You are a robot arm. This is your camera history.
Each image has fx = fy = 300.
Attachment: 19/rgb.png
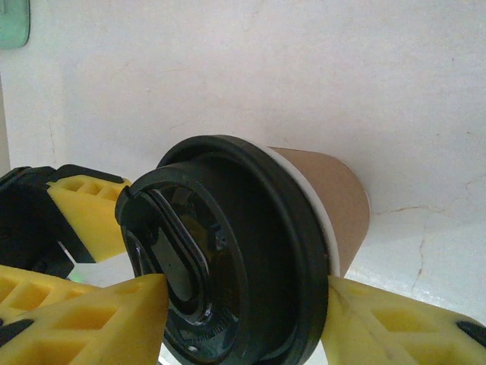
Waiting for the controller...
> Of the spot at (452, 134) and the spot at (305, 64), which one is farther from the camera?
spot at (305, 64)
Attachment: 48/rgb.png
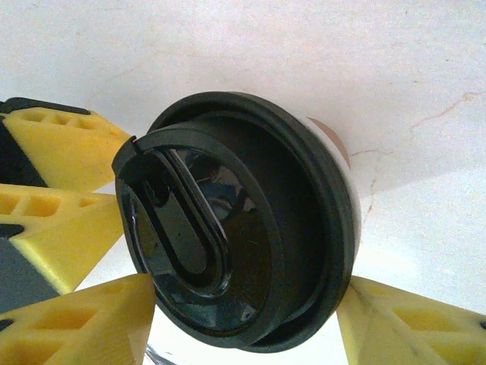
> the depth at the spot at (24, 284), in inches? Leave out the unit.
4
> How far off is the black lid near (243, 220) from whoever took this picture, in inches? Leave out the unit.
3
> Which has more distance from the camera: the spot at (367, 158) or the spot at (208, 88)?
spot at (208, 88)
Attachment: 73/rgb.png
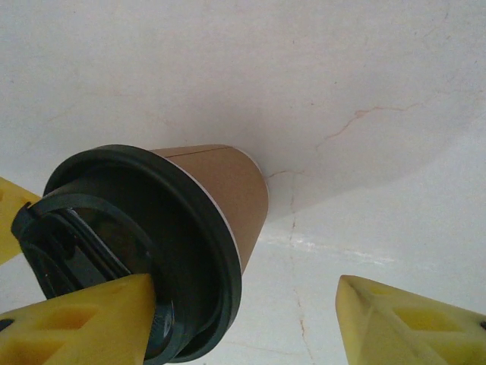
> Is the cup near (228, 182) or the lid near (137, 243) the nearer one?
lid
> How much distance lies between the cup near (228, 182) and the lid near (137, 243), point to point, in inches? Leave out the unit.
2
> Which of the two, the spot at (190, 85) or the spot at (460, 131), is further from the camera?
spot at (190, 85)
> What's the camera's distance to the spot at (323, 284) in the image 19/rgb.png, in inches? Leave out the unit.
3
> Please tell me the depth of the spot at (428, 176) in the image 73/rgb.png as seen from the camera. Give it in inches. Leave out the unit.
6
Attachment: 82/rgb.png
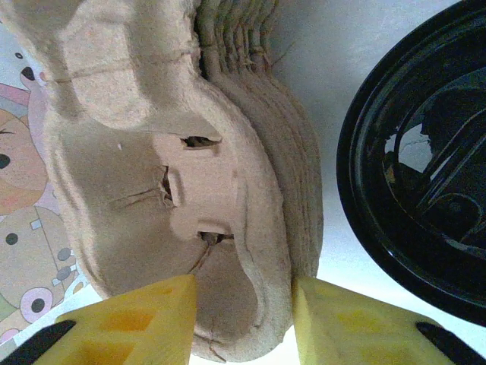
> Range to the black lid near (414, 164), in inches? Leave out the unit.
4
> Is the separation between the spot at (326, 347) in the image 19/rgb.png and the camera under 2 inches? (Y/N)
N
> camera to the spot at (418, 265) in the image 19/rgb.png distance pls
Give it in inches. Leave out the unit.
6
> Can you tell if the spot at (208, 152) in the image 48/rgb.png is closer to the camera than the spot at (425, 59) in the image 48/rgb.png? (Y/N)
Y
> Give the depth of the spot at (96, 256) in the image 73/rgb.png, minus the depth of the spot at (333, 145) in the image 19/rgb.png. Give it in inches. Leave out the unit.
-3
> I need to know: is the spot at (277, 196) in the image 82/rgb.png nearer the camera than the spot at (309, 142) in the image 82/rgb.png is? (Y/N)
Y
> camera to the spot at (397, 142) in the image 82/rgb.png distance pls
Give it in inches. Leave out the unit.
4
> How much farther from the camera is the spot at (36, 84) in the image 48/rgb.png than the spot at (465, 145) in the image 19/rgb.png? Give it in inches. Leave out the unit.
5
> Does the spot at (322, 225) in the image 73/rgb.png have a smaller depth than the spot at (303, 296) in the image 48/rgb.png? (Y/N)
N
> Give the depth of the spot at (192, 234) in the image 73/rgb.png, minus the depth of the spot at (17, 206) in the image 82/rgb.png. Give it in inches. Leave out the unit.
-2
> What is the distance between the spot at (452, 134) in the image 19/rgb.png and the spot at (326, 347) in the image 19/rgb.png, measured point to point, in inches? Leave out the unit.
5
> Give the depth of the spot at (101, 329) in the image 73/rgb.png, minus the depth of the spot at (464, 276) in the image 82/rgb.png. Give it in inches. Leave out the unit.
-1
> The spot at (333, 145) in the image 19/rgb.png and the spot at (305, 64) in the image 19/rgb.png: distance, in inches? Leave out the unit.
2
